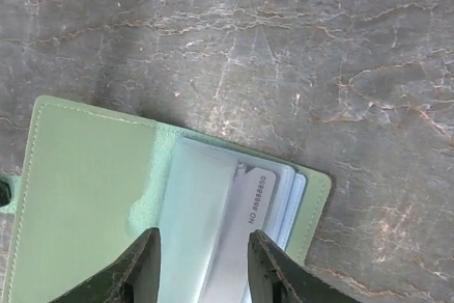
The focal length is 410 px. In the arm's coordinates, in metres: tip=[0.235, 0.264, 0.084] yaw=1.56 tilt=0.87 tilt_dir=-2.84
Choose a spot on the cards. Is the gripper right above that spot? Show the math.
Cards: at (260, 213)
Spot straight below the gripper: (245, 217)
Gap right in the picture: about 0.006 m
Gap up in the picture: about 0.002 m
Picture right, in the arm's axes = (cos(yaw), sin(yaw)) = (cos(1.56), sin(1.56)) = (0.011, 1.000)
Picture up, in the arm's axes = (-sin(yaw), cos(yaw)) = (-1.000, 0.011)
Move = gap right * picture right + gap up * picture up = 0.006 * (0.011, 1.000) + 0.002 * (-1.000, 0.011) = (-0.002, 0.006) m
New position = tip + move = (0.235, 0.264) + (-0.002, 0.006) = (0.233, 0.270) m
Distance to move = sqrt((-0.002)^2 + 0.006^2) = 0.006 m
Lined up (within 0.02 m)? 0.006 < 0.02, so yes
